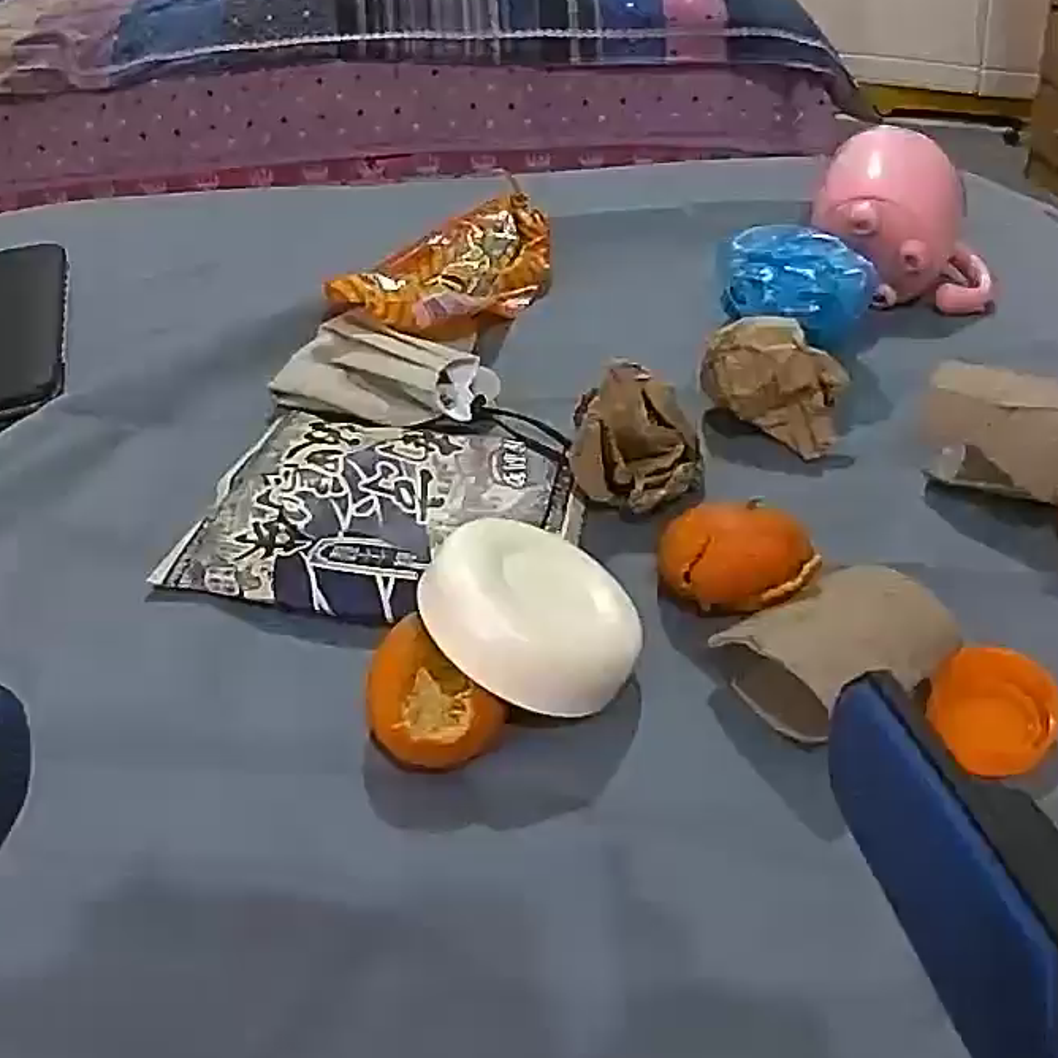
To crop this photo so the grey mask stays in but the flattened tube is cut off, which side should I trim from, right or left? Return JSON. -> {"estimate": "right"}
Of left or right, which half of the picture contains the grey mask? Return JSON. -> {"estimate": "left"}
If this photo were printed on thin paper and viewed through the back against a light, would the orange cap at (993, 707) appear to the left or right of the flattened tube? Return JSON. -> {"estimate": "left"}
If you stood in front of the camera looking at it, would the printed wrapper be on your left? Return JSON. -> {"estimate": "no"}
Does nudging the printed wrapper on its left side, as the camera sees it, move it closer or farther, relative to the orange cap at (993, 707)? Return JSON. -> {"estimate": "closer"}
